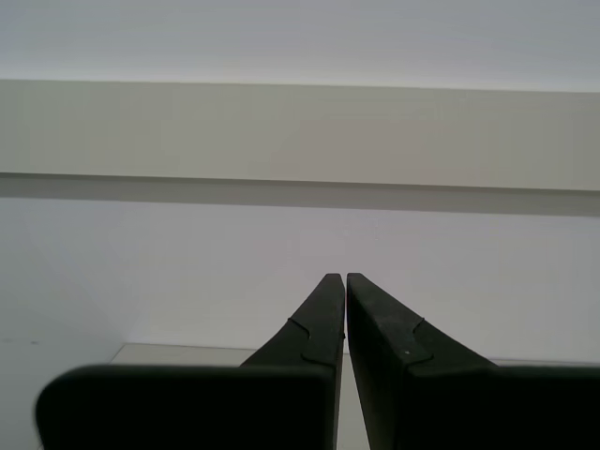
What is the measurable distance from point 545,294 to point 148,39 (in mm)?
636

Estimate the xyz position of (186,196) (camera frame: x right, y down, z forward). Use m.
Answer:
(-0.159, -0.043, 0.489)

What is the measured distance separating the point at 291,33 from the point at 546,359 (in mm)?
601

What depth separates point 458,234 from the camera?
1.677 feet

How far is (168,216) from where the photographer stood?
1.632 ft

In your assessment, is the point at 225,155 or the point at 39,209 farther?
the point at 39,209

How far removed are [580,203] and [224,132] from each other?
0.482m

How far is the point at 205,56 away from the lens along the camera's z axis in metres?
0.438

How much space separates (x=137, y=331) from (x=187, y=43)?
1.331ft

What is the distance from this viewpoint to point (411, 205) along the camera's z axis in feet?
1.635

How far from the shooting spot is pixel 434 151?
1.446 ft

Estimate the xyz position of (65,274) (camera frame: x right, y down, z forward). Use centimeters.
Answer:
(-34.2, 6.5, 52.1)

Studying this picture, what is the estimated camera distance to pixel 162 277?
20.67 inches

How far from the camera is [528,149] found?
1.458ft

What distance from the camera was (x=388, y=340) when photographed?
0.215 feet

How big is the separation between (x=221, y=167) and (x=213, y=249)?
12.8cm

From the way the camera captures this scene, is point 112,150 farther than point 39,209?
No

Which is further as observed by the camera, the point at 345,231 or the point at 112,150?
the point at 345,231

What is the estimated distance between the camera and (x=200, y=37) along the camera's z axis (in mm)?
433

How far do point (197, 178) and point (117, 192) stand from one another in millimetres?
123

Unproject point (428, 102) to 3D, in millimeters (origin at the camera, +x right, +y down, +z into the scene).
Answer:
(141, -145, 424)
